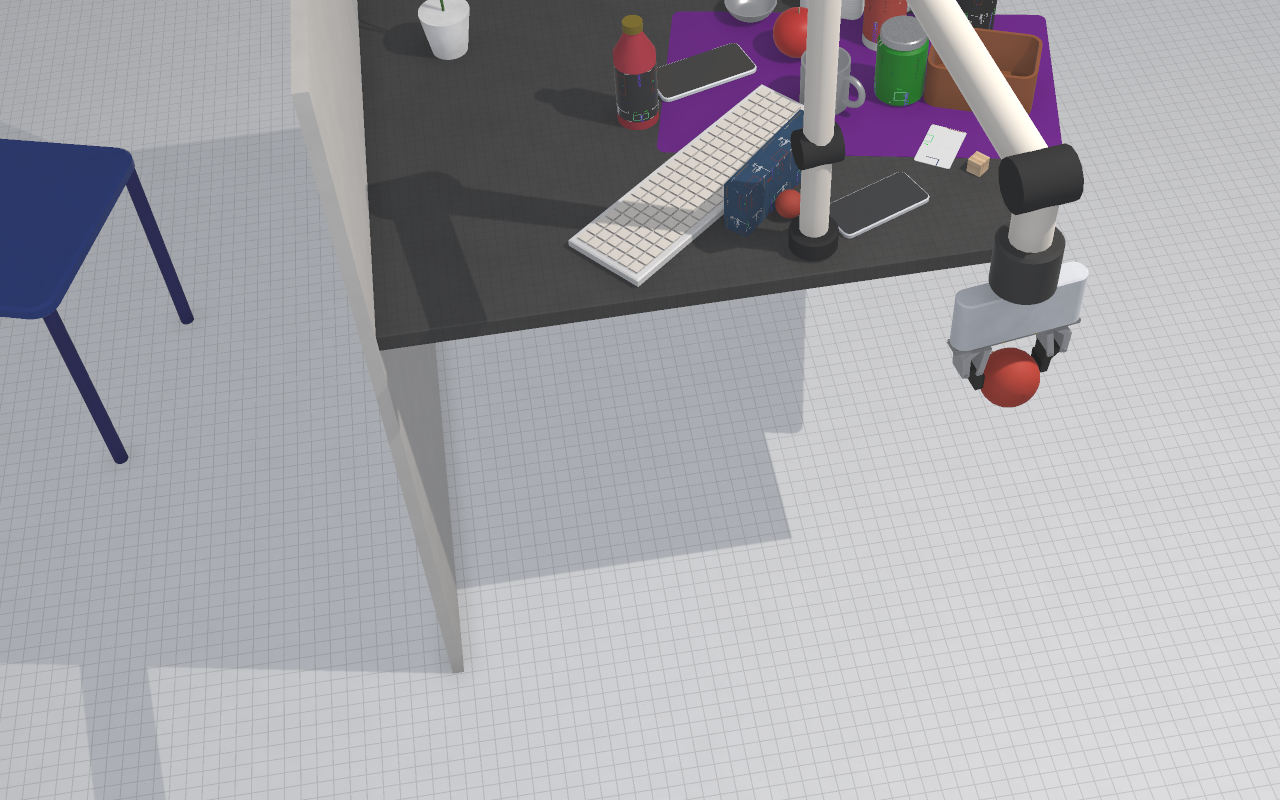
Measure the straight-line distance from the box at [762, 181] to the card at [940, 146].
Options: 0.6 feet | 1.0 feet | 0.4 feet
=> 1.0 feet
Depth estimate for the jar at [901, 61], please.
Options: 7.5 feet | 12.1 feet
=> 7.5 feet
Does point [1040, 198] appear closer to the camera than the card at [940, 146] in this picture?
Options: Yes | No
=> Yes
Depth of the keyboard at [682, 191] from the viewer?
Options: 12.6 feet | 7.3 feet
=> 7.3 feet
Find the distance between the keyboard at [682, 191] and the jar at [901, 61].
Options: 0.6 feet | 1.2 feet
=> 1.2 feet
From point [857, 212], how far is point [1129, 556]?
Options: 3.4 feet | 7.1 feet | 1.6 feet
=> 3.4 feet
